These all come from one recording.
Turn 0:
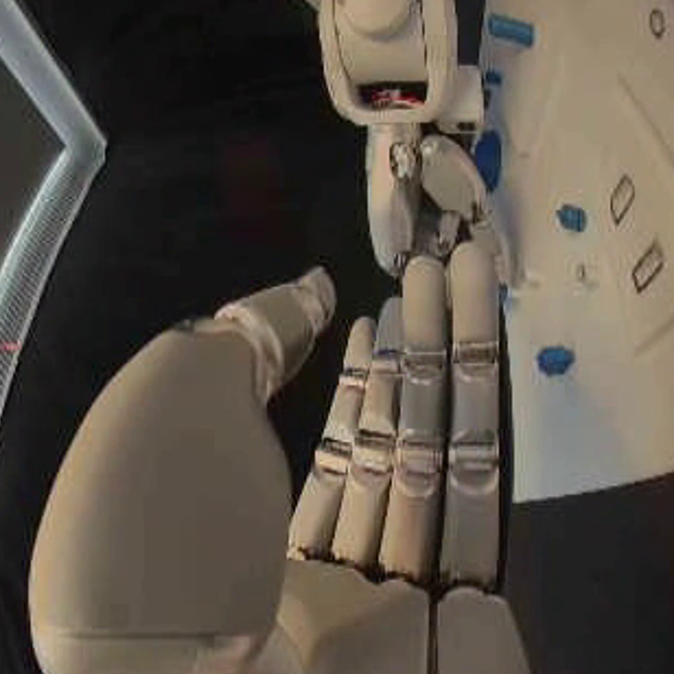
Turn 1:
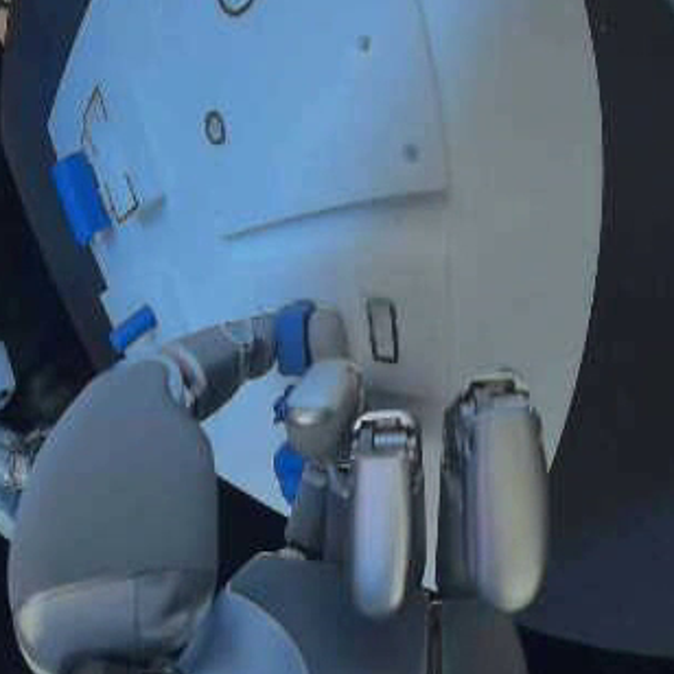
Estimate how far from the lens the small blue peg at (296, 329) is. 0.129 m
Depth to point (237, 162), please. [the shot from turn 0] 0.971 m
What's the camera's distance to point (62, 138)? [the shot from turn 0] 1.082 m
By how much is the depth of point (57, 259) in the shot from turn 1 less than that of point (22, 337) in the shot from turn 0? 0.454 m
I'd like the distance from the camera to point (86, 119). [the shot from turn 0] 1.194 m
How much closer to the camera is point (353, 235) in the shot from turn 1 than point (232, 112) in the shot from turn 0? 0.989 m
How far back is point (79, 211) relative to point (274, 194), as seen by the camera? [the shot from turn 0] 0.248 m
